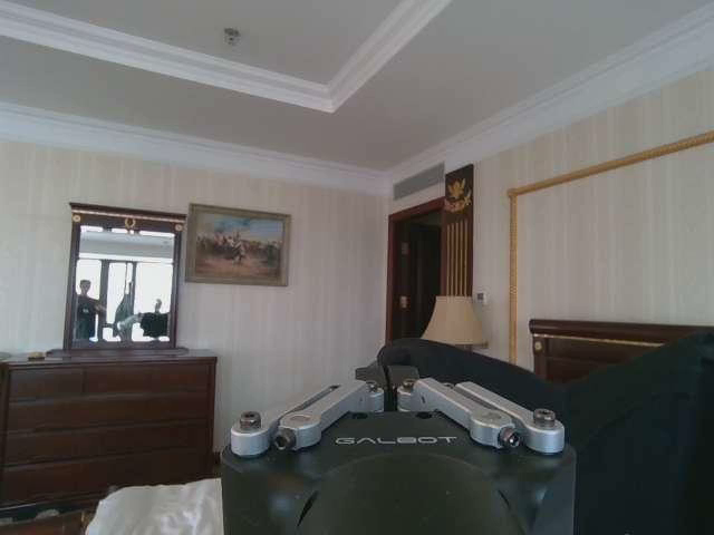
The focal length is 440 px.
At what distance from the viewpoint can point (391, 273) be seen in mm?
3914

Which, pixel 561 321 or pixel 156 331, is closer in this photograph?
pixel 561 321

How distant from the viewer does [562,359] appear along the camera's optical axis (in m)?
2.253

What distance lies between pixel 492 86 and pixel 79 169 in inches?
106.26

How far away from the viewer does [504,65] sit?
7.294ft

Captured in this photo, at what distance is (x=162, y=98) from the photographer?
2660 millimetres

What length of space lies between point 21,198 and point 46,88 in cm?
72.7

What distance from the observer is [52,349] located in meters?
2.789

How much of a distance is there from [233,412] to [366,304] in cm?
140.8

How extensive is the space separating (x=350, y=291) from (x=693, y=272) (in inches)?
99.28

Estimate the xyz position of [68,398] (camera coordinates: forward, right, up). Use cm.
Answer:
(247.5, -163.9, -70.9)

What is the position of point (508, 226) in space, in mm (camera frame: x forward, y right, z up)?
(2705, 928, 289)

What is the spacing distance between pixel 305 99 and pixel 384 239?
162.8 centimetres

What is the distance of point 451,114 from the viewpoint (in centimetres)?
281.2

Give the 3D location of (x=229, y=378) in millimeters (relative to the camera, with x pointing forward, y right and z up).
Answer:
(3327, -973, -795)

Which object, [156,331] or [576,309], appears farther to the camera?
[156,331]

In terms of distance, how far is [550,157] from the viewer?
2.453 metres

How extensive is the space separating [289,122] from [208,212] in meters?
0.935

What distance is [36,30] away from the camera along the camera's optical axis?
2099 mm

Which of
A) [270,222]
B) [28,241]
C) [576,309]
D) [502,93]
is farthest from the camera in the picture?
[270,222]

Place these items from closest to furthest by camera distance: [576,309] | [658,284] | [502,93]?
1. [658,284]
2. [576,309]
3. [502,93]

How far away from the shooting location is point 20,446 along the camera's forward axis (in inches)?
93.02

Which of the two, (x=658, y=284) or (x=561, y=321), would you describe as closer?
(x=658, y=284)
